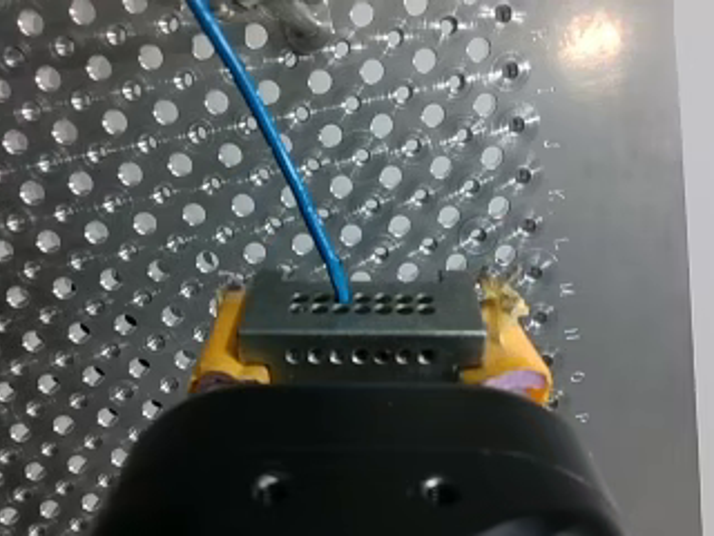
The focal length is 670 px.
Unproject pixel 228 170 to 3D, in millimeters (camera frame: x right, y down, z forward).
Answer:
(-51, -38, 266)

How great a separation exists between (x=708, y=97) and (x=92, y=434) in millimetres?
293

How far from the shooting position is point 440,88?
10.10 inches

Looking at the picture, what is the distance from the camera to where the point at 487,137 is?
0.26m

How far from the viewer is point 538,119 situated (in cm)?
26.0

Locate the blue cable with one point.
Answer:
[282, 150]

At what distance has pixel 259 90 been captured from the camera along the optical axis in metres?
0.26

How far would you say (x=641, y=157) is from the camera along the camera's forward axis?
0.866ft

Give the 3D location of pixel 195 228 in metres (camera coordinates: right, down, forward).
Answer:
(-0.066, -0.016, 0.272)

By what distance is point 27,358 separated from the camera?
28.8cm

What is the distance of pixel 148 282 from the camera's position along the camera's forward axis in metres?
0.28

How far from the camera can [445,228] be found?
0.27 m

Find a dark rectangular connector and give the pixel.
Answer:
(355, 324)

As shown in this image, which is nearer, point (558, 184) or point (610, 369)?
point (558, 184)

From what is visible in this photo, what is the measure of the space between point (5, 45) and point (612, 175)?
23.8cm

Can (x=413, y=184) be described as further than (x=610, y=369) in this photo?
No

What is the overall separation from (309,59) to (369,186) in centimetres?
5.3

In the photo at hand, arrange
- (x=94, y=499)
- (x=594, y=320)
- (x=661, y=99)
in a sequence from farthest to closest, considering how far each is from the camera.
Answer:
1. (x=94, y=499)
2. (x=594, y=320)
3. (x=661, y=99)

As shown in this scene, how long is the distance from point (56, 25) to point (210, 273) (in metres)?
0.11
